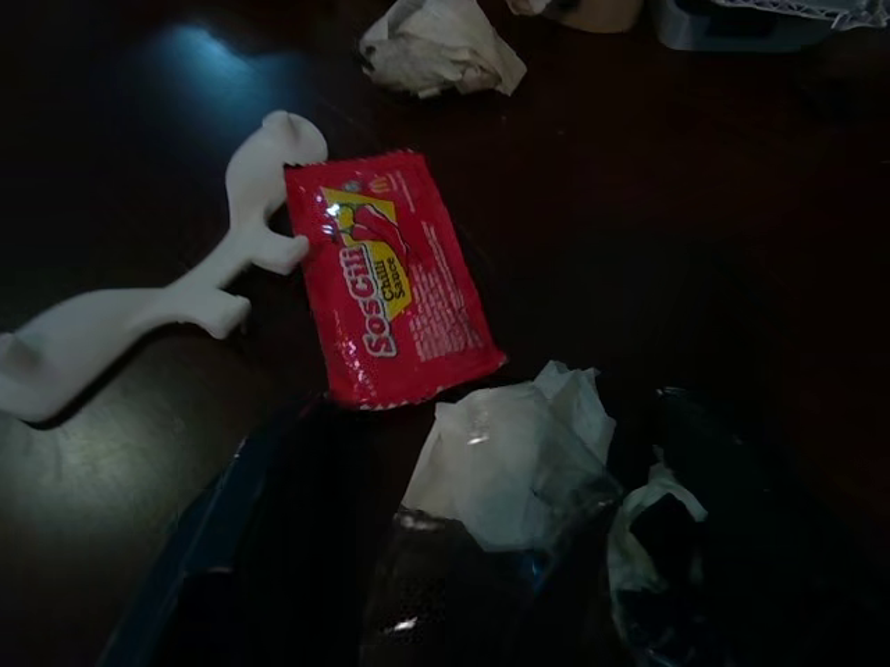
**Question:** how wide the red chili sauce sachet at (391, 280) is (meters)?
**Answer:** Around 0.034 meters, I'd say.

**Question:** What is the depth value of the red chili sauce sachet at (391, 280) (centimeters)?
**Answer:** The depth is 11.5 centimeters.

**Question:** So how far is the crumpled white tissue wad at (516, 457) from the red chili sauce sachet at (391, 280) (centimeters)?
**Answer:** About 4.5 centimeters apart.

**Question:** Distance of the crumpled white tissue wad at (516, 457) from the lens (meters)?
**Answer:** Roughly 0.093 meters.

